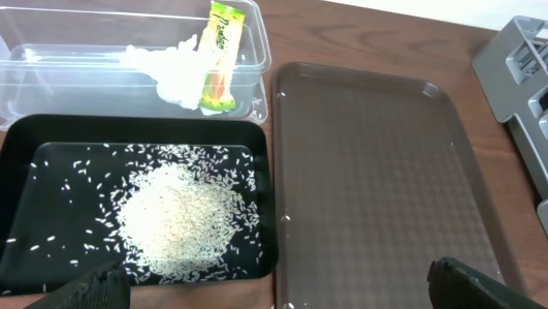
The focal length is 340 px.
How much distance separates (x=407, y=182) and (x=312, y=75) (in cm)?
21.6

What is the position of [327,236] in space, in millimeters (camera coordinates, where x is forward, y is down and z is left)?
(390, 95, -63)

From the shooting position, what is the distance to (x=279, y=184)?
0.412 meters

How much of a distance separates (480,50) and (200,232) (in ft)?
2.147

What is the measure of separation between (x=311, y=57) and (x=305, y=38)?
4.7 cm

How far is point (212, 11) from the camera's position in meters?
0.425

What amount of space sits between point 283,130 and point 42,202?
29.0 cm

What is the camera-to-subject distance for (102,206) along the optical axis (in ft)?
1.172

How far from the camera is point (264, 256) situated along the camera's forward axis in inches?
14.22

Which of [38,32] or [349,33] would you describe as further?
[349,33]

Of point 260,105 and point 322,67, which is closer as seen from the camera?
point 260,105

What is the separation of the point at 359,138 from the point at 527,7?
52.5cm

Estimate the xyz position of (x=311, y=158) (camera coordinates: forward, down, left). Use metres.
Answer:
(0.445, 0.006, -0.049)

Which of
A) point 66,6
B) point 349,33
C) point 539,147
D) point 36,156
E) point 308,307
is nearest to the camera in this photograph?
point 308,307

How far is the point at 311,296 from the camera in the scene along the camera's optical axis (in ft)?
1.147

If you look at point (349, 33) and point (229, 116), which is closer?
point (229, 116)

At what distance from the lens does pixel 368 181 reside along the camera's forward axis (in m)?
0.443

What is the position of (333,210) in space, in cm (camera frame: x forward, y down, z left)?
(41.0, 6.8, -7.3)

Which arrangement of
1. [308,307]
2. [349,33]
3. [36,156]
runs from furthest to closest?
[349,33]
[36,156]
[308,307]

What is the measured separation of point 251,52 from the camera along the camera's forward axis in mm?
436

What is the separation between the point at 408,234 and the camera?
0.411m

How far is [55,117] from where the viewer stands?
36.6cm

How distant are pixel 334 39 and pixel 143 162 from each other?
39.5 cm
